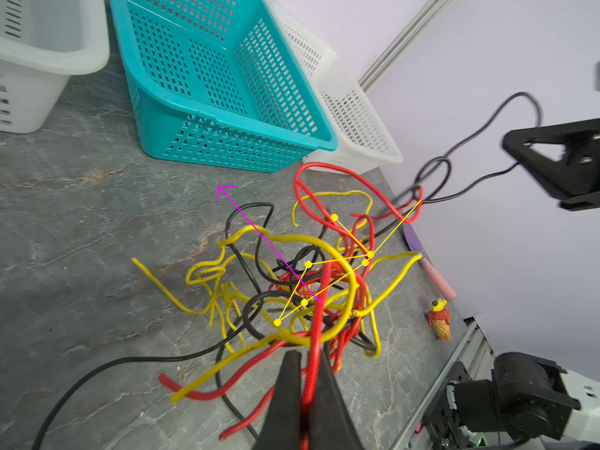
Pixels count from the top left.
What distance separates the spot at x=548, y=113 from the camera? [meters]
0.563 m

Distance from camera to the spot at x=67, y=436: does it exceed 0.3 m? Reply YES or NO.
NO

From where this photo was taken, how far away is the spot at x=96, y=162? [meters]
0.240 m

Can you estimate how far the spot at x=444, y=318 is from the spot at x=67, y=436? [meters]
0.535 m

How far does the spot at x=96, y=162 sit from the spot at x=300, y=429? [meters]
0.282 m

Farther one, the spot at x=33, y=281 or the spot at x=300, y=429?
The spot at x=33, y=281

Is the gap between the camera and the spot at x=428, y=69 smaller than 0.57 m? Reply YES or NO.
NO

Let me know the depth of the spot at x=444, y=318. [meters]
0.486 m

